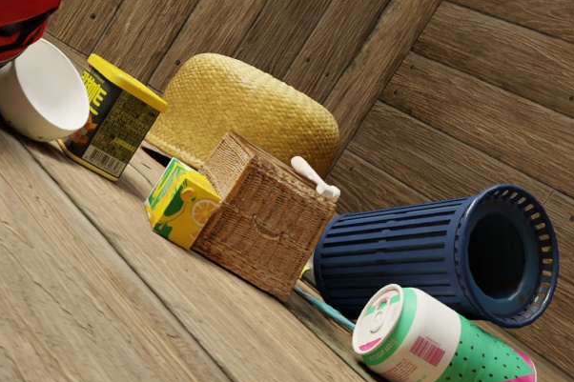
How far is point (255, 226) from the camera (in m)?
0.88
